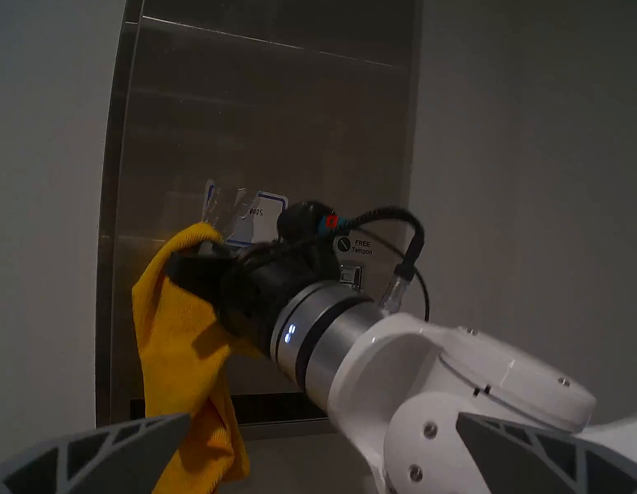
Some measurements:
Is the point at (556, 103) nearer to the point the photo was taken from than the tall brushed stainless-steel dispenser panel seen at (270, 99)? Answer yes or no.
No

Report the depth value at the mustard-yellow nubby cloth seen at (189, 386). (in inches)
10.6 inches

Where along the depth axis is the point at (196, 271), counting from the camera? (in inches)
10.2 inches

What distance is the point at (421, 430) from the camera at? (in inches)
6.2 inches

Give me the range from the camera to the point at (298, 362). (in inches)
8.7 inches

Camera distance of the point at (571, 454)? (in inches)
2.9 inches

Give me the depth of the point at (106, 372). (in inches)
13.9 inches

